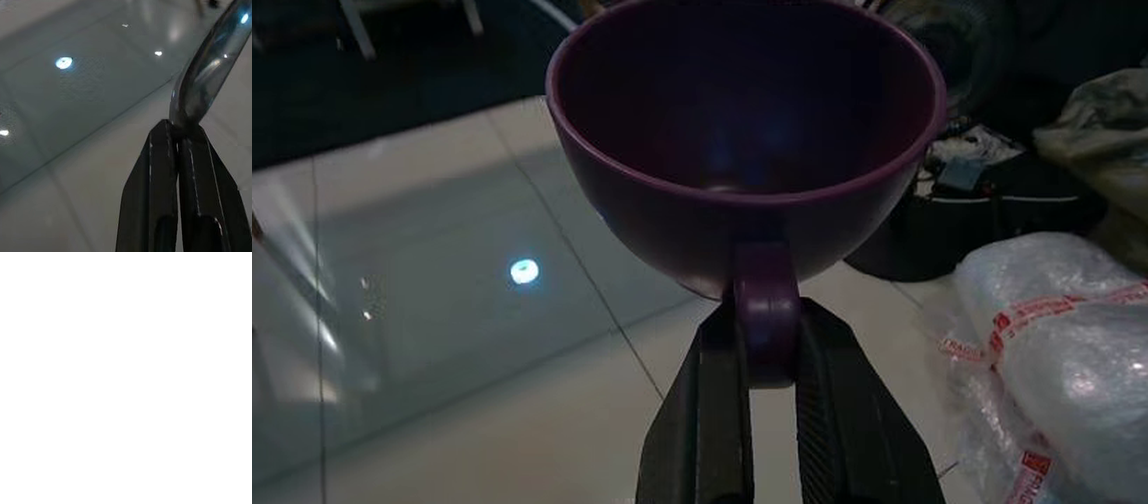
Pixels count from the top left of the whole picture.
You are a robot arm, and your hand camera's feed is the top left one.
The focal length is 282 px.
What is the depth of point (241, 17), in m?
0.11
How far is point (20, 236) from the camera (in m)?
0.82
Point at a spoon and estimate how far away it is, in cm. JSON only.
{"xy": [222, 56], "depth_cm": 10.5}
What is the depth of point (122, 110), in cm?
103.5
